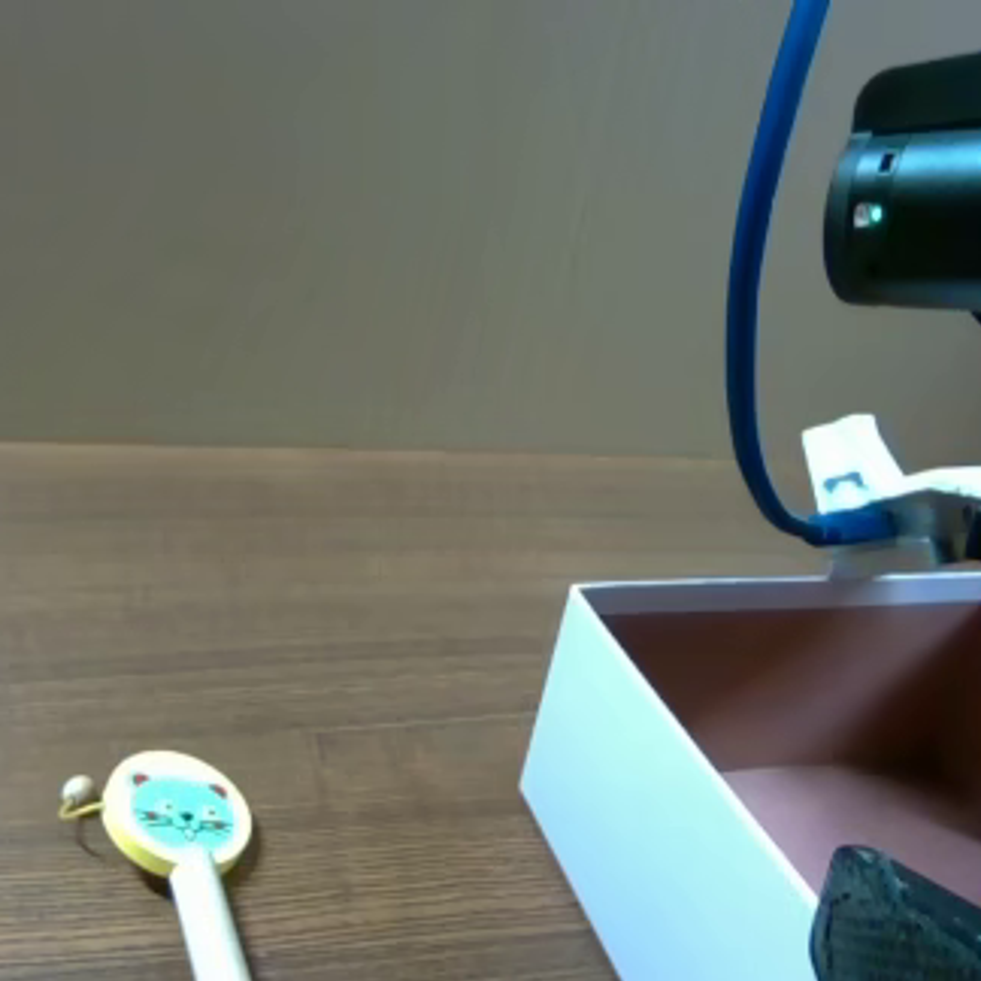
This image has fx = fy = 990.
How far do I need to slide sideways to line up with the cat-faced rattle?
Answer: Should be 5.6 centimetres left.
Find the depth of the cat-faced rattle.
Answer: Approximately 31.2 centimetres.
